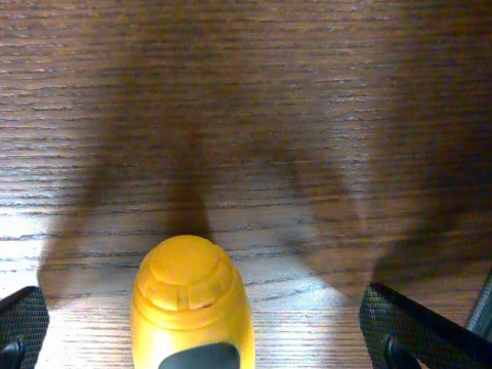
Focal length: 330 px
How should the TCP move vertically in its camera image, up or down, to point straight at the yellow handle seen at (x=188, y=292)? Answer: To be aimed dead at the yellow handle seen at (x=188, y=292), I should move in my camera view up.
